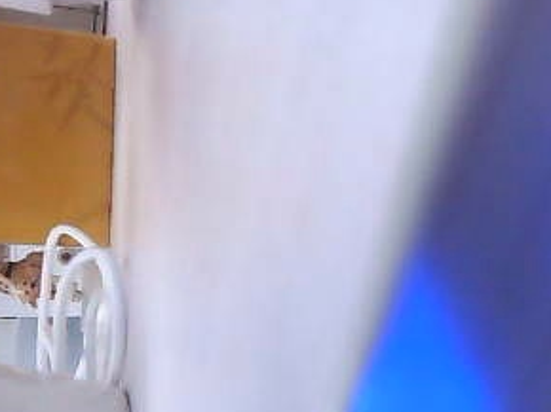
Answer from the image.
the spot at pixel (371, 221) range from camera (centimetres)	4.9
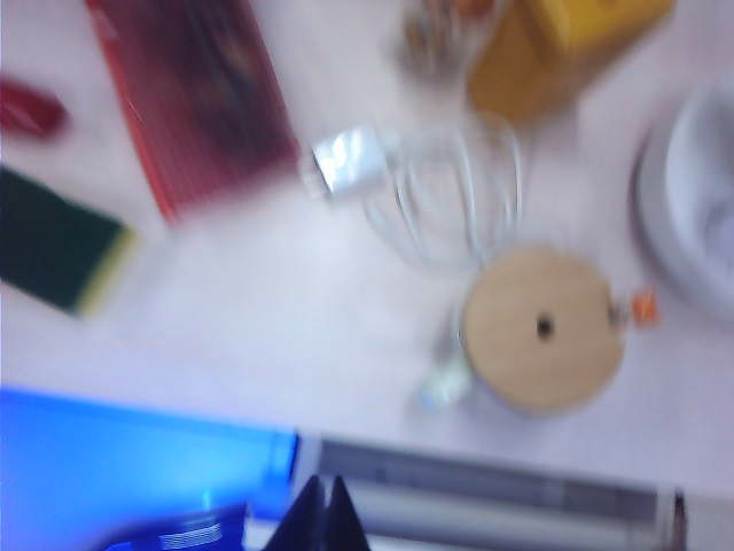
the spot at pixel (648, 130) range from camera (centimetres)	43.6
